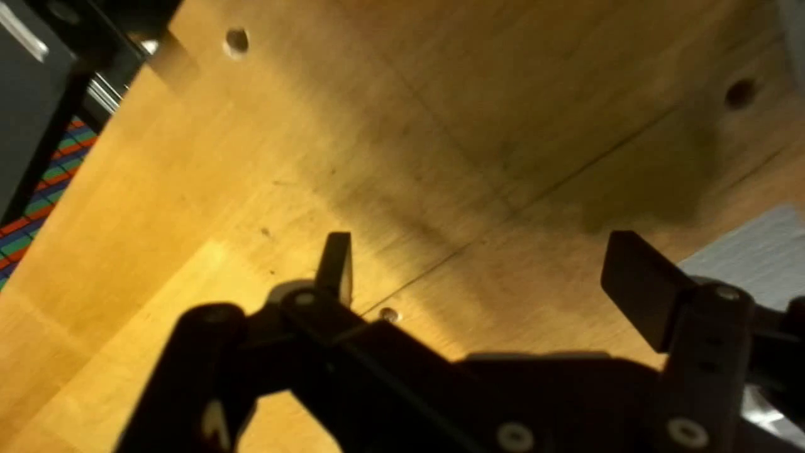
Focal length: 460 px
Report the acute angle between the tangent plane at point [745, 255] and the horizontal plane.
1°.

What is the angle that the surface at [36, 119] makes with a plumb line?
88°.

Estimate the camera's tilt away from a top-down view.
31°.

